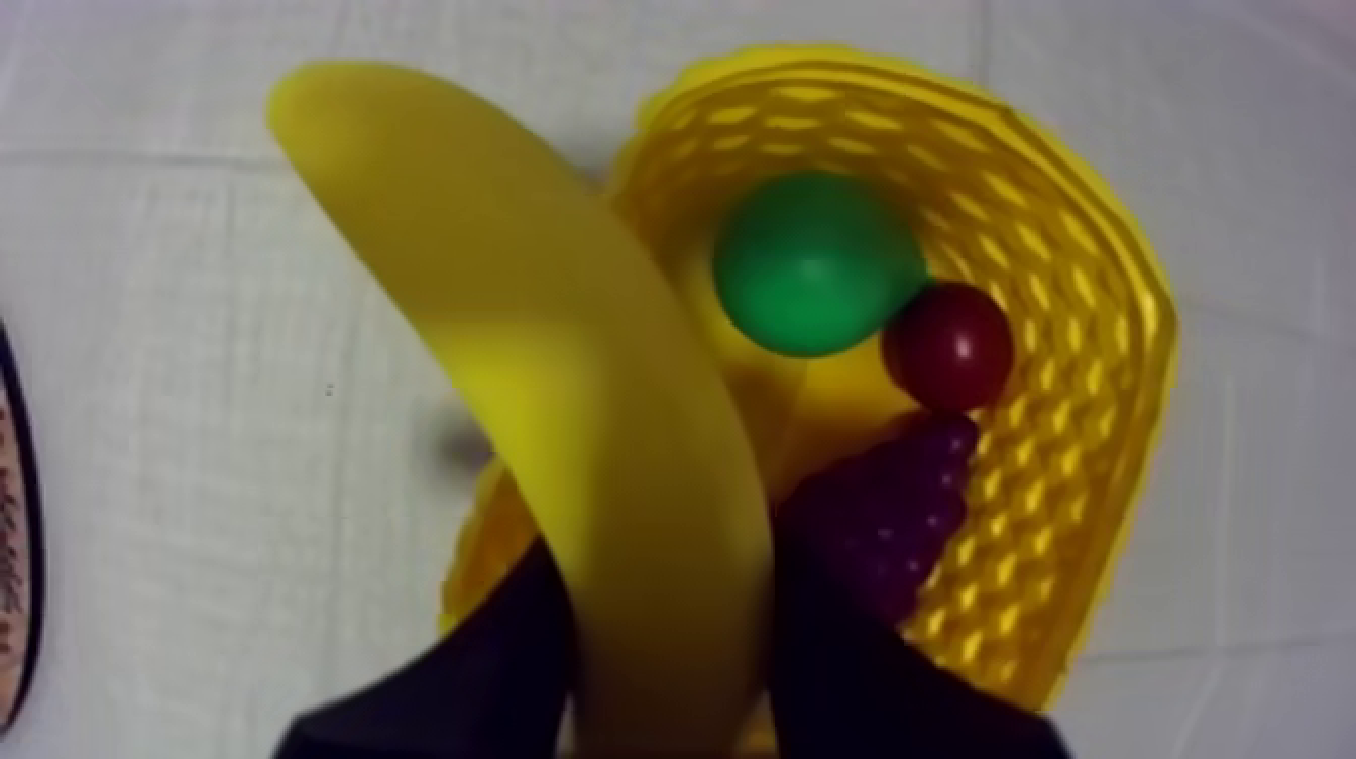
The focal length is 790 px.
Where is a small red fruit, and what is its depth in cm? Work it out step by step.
Pixel: (949, 344)
Edge pixels: (910, 393), (998, 306)
Size in the image = sqrt((998 - 910)^2 + (393 - 306)^2) = 124 px
Real size ≈ 4.4 cm
Depth = focal length * real size / size in the image = 790 * 4.4 / 124 = 28.0 cm
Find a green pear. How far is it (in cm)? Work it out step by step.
Pixel: (816, 263)
Edge pixels: (729, 317), (895, 206)
Size in the image = sqrt((895 - 729)^2 + (317 - 206)^2) = 200 px
Real size ≈ 6.6 cm
Depth = focal length * real size / size in the image = 790 * 6.6 / 200 = 26.1 cm
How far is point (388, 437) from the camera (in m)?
0.277
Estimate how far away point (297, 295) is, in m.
0.272
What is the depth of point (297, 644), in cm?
27.2
